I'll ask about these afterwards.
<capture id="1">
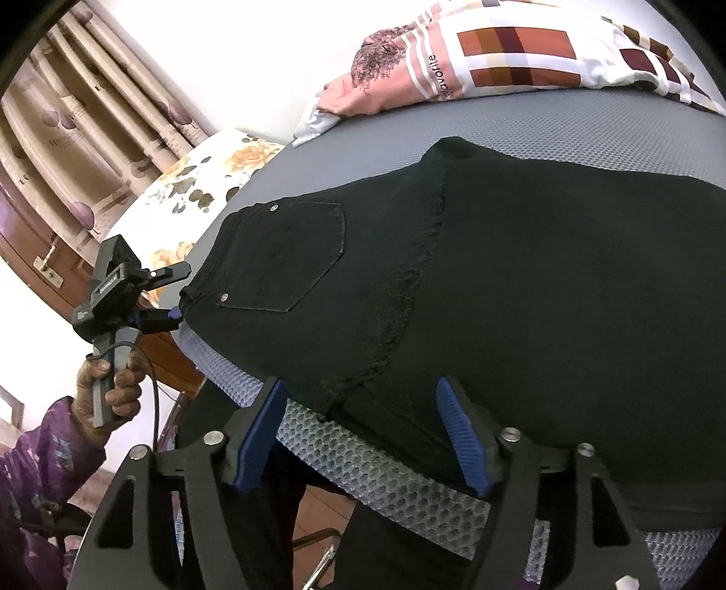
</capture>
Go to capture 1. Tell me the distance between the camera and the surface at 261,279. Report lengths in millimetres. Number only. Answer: 245
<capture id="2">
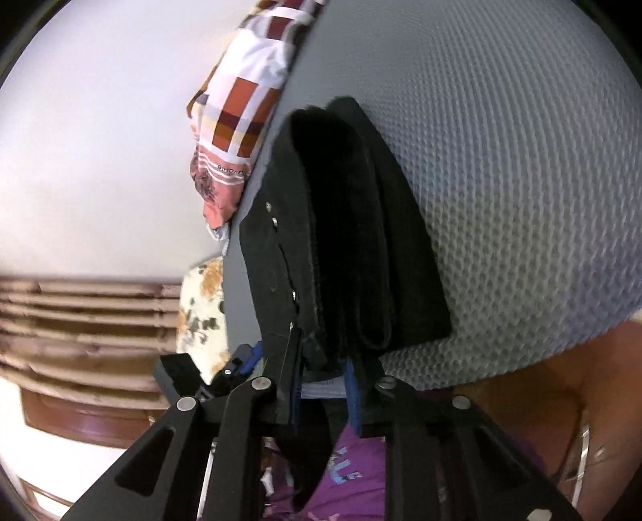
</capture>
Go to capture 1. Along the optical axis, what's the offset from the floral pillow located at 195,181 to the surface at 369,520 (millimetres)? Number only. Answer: -529
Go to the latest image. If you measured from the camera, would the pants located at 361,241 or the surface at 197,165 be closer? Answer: pants located at 361,241
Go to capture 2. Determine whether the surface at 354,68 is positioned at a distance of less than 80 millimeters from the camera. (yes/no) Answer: No.
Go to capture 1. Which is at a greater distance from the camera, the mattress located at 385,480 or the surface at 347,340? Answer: surface at 347,340
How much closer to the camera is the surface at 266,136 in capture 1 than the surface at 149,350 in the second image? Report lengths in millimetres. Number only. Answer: 213
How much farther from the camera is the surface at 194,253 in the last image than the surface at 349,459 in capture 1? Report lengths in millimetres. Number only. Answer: 954
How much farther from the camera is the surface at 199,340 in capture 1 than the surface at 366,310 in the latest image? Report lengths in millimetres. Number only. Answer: 174
